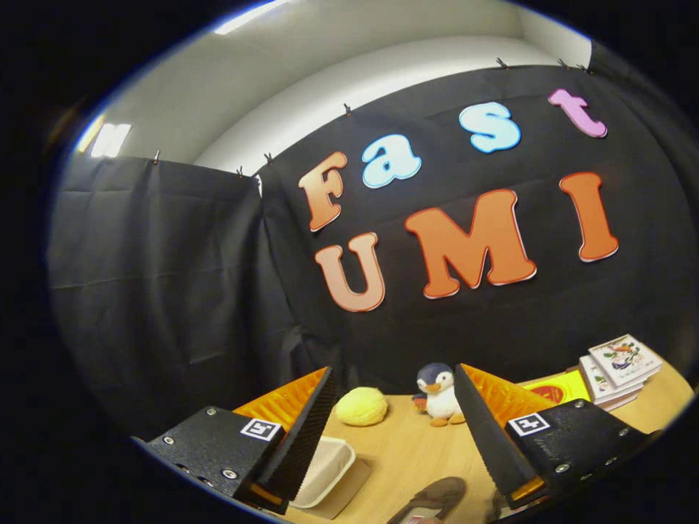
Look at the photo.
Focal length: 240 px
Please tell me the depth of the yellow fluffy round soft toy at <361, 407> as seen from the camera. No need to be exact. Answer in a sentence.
I'd say 0.58 metres.
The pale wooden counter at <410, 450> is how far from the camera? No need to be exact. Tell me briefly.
0.39 metres or so.
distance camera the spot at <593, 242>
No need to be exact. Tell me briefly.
Approximately 0.42 metres.
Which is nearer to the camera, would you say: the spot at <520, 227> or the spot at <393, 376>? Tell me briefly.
the spot at <520, 227>
